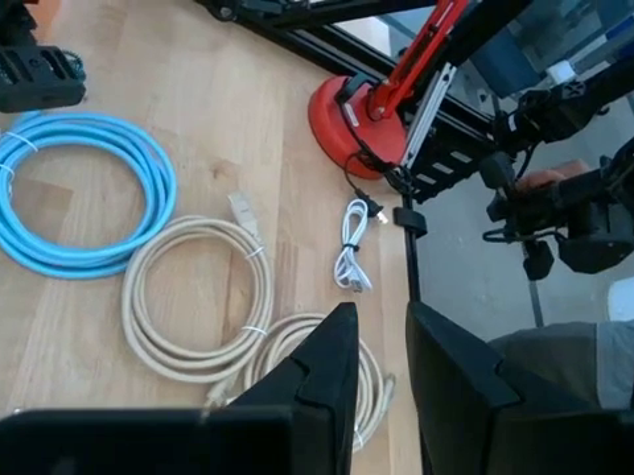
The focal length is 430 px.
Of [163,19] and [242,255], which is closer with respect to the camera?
[242,255]

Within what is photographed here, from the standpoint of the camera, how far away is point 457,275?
2004 millimetres

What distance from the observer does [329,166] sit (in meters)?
0.54

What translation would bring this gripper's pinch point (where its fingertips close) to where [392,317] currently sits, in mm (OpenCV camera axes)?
(73, 74, 389)

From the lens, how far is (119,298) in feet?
1.15

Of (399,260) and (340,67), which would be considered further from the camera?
(340,67)

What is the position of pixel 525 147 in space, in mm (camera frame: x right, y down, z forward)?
(374, -163, 749)

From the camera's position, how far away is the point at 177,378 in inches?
13.39

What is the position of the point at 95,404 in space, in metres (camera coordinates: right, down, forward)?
(-0.160, 0.121, 0.315)

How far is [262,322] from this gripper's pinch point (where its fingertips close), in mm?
294

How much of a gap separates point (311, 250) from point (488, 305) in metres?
1.81

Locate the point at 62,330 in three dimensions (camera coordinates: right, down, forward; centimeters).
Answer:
(-18.6, 6.8, 32.1)

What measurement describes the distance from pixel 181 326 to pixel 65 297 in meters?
0.09

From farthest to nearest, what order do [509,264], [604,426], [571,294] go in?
[571,294] → [509,264] → [604,426]

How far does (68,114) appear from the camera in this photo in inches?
14.46

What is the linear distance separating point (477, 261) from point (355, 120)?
1783 millimetres

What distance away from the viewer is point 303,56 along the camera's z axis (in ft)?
1.93

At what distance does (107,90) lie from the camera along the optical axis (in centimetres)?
41.5

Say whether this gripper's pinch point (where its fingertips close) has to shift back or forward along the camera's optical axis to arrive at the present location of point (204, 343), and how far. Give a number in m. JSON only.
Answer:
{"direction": "forward", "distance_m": 0.264}

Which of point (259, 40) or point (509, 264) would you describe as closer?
point (259, 40)

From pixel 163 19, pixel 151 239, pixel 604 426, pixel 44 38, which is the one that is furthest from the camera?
pixel 163 19

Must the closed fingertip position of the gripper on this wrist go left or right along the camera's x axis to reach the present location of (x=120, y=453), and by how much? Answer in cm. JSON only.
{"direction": "left", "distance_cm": 3.3}

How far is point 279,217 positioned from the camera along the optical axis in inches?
18.36

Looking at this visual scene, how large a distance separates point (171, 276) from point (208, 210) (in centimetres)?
7.7

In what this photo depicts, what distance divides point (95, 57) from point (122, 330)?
265 millimetres

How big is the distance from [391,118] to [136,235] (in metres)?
0.38

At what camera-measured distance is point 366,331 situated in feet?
1.54
